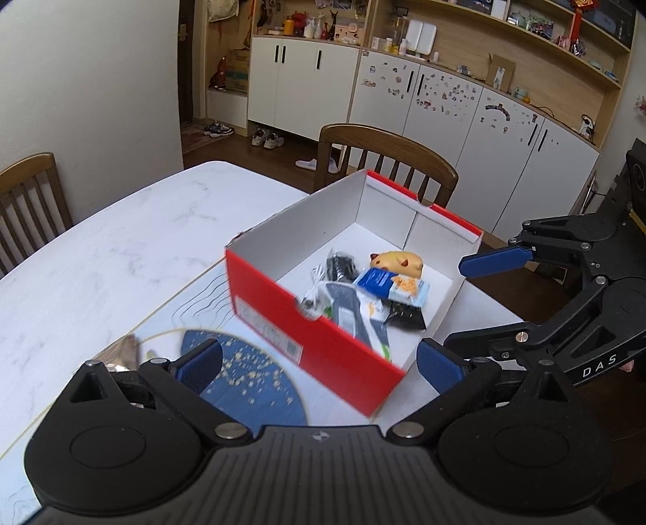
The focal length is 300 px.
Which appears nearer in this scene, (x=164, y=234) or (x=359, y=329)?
(x=359, y=329)

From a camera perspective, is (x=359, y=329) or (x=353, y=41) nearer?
(x=359, y=329)

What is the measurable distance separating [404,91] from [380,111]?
0.746 feet

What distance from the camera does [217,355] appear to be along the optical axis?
129mm

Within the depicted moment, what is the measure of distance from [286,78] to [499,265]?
2358 mm

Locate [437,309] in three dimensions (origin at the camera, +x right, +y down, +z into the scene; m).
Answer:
(0.170, 0.059, 0.413)

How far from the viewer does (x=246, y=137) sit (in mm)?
2603

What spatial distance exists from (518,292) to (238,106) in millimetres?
2727

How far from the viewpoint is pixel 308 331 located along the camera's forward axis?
27.2cm

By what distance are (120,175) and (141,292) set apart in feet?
3.173

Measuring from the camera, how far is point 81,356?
27.8 centimetres

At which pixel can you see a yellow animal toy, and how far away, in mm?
(398, 263), 409 mm

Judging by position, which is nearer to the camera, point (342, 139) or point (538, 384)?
point (538, 384)

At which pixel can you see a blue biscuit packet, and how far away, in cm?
[390, 285], 37.7 cm

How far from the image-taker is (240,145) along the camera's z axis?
2.478 meters

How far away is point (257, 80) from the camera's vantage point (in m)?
2.142

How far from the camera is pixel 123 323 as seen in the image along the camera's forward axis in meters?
0.325

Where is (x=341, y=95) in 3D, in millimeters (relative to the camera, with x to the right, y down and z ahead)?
(149, -1212, 1870)

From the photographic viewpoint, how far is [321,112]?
2.034m
